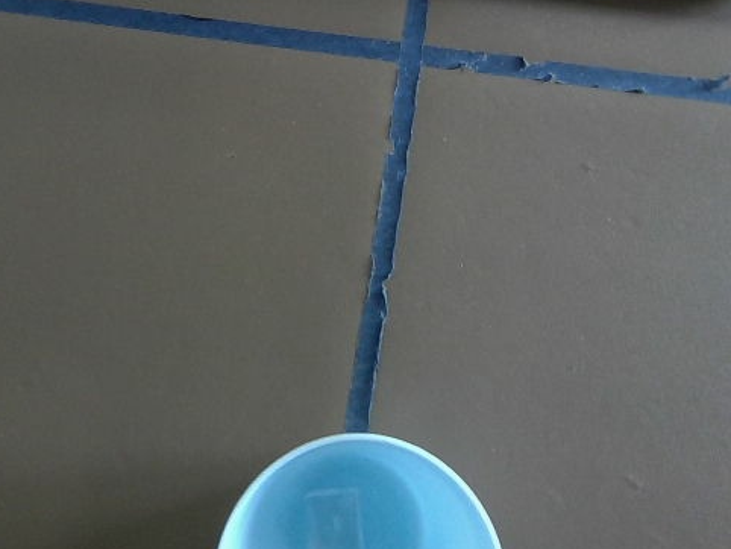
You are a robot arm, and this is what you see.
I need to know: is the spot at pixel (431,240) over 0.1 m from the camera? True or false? True
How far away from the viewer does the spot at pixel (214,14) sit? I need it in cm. Around 30.5 cm.
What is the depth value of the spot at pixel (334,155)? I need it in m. 0.296 m.
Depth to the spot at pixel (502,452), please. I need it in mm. Estimated at 277 mm.
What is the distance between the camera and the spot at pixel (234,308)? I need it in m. 0.284 m, roughly.
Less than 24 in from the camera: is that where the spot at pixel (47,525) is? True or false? True
